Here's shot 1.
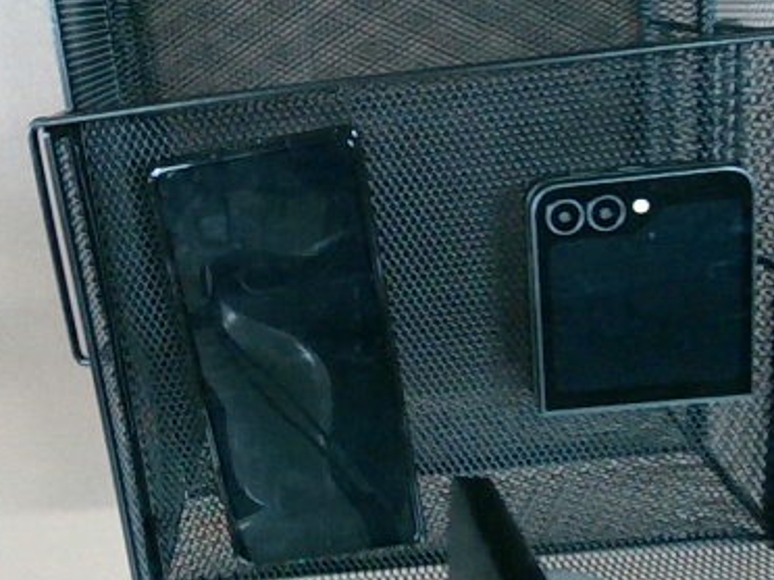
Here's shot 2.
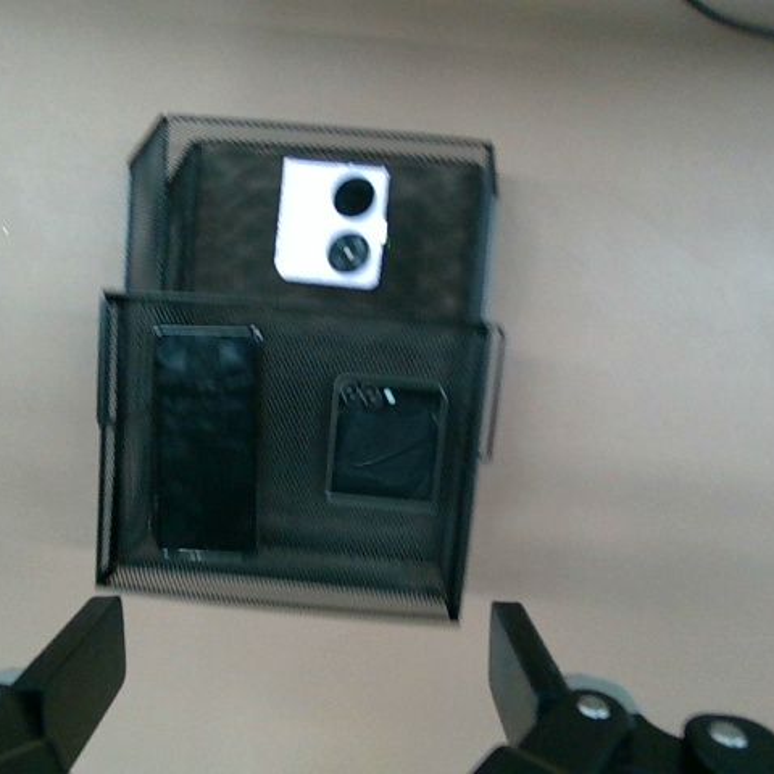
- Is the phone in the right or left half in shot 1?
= right
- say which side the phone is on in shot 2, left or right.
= left
